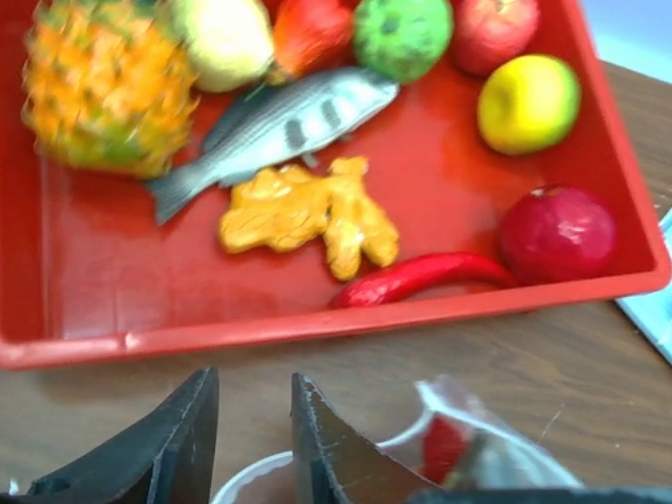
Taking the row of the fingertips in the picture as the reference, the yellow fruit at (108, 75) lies above it.
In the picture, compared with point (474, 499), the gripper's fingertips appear higher.
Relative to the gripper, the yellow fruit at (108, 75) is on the left.
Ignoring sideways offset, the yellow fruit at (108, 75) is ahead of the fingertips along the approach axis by 20.2 cm.
